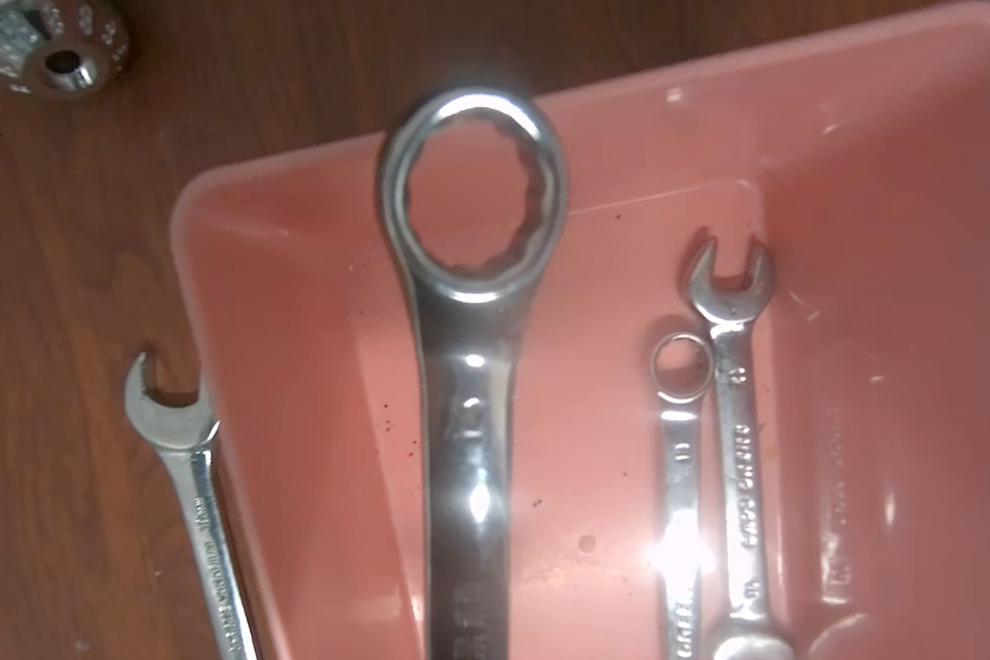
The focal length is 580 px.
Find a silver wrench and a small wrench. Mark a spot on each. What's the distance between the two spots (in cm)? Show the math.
Silver wrench: at (746, 636), depth: about 20.9 cm
Small wrench: at (678, 558), depth: about 20.5 cm
Gap in the image plane: about 3.8 cm
Depth gap = 20.9 - 20.5 = 0.4 cm
Straight-line distance = sqrt(gap in the image plane^2 + depth gap^2) = sqrt(3.8^2 + 0.4^2) = 3.8 cm
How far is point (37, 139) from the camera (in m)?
0.193
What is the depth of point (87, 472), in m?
0.217
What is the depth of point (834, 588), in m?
0.185
